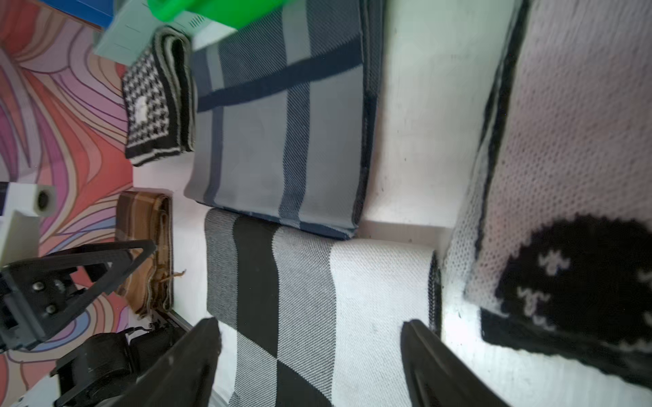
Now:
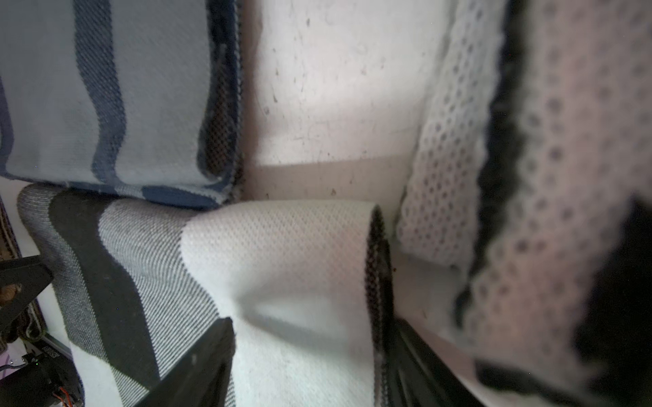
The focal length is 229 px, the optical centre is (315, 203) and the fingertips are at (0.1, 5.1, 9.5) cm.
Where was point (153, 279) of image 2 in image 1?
[297, 273]
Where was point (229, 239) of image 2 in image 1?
[358, 255]
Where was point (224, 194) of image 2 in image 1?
[353, 233]
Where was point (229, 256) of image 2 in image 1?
[357, 263]
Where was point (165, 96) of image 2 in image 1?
[333, 184]
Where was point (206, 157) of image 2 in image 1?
[354, 216]
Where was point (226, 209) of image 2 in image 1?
[354, 241]
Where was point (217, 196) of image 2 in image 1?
[350, 234]
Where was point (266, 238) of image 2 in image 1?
[379, 257]
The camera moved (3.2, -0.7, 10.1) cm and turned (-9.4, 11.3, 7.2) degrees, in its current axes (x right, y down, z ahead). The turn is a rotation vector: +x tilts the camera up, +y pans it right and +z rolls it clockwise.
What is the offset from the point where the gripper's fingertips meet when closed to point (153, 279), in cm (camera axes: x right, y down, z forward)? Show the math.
Match in image 1: (297, 273)
Lens distortion: small
Corrected for the turn = (297, 273) rotated by (9.4, -11.3, -7.2) degrees = (258, 240)
Disparity in x = 258 − 153 = 105 px
Pixels from centre = 258 − 315 = -57 px
Depth = (focal length × move right − pixels from centre × move ahead) / disparity = (229 × 3.2 − (-57) × 10.1) / 105 = (732.8 − (-575.7)) / 105 = 1308.5 / 105 = 12.5 cm
Right of the camera ≈ -8.9 cm
Down from the camera ≈ 3.9 cm
Offset = (right, down, depth) − fingertips = (-8.9, 3.9, 12.5) − (0.1, 5.1, 9.5) = (-9.0, -1.2, 3.0) cm
Is that point where the fingertips would close? no
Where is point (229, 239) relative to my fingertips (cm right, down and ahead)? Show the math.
Match in image 1: (358, 255)
Lens distortion: small
Corrected for the turn = (358, 255) rotated by (9.4, -11.3, -7.2) degrees = (316, 213)
Disparity in x = 316 − 229 = 87 px
Pixels from centre = 316 − 315 = 1 px
Depth = (focal length × move right − pixels from centre × move ahead) / disparity = (229 × 3.2 − 1 × 10.1) / 87 = (732.8 − 10.1) / 87 = 722.7 / 87 = 8.3 cm
Right of the camera = (x − centre x) × depth / focal length = (229 − 315) × 8.3 / 229 = -3.1 cm
Down from the camera = (y − centre y) × depth / focal length = (239 − 203) × 8.3 / 229 = 1.3 cm
Offset = (right, down, depth) − fingertips = (-3.1, 1.3, 8.3) − (0.1, 5.1, 9.5) = (-3.2, -3.8, -1.2) cm
Is that point where the fingertips would close? no
